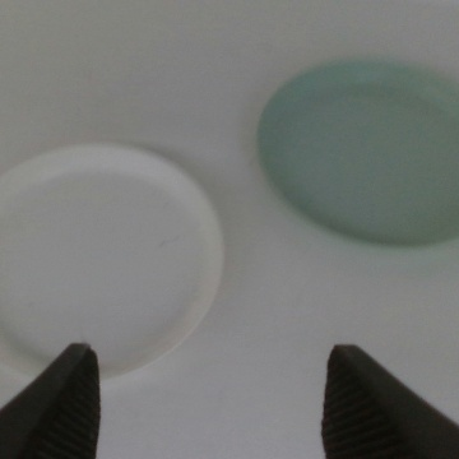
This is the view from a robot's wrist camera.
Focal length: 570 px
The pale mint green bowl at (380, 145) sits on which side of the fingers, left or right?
Going by the photo, right.

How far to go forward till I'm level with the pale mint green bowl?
It's 346 mm.

